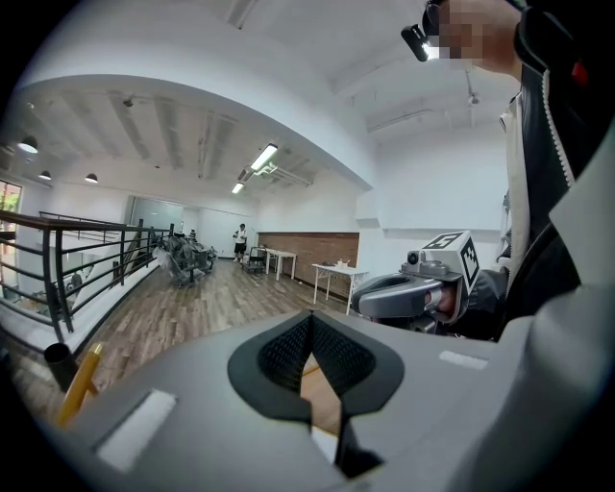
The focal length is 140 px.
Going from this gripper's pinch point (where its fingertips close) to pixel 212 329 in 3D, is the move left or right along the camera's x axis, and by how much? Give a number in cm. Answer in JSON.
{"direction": "left", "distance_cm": 108.9}

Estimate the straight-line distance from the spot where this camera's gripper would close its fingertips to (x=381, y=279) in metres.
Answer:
0.130

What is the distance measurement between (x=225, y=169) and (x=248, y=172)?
5.647 feet

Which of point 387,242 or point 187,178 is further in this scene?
point 187,178

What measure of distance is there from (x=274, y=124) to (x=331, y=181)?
7.934ft

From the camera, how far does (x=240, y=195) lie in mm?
5450

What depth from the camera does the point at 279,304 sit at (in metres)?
2.372

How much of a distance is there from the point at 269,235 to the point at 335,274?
137.84 inches

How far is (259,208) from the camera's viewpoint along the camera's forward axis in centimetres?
576.5

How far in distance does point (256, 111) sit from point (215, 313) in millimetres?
2345

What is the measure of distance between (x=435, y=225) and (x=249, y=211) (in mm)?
5959

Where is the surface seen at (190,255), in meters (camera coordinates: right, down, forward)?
(-2.813, 0.327, 2.892)

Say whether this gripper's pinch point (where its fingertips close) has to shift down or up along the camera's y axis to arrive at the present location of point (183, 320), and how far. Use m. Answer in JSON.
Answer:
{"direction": "down", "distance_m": 0.888}

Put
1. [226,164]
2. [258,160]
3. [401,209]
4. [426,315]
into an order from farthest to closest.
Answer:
[226,164]
[258,160]
[401,209]
[426,315]

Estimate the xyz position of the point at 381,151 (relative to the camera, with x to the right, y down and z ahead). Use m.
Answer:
(1.328, -1.667, 2.270)

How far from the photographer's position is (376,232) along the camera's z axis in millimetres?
2306

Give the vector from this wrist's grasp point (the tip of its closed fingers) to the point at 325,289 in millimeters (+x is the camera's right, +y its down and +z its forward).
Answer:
(367, 1063, 3131)

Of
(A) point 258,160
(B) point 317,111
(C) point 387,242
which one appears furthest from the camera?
(A) point 258,160

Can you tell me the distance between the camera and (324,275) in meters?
3.068

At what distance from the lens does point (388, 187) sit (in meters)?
2.170

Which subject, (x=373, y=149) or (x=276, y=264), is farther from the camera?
(x=276, y=264)

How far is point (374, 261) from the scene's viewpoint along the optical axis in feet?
7.465

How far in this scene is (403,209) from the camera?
1993 millimetres

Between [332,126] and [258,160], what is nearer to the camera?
[332,126]

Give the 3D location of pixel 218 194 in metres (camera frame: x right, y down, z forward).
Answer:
(-3.575, -1.858, 5.066)

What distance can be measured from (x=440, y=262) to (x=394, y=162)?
2.689m

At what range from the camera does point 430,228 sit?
5.533 feet
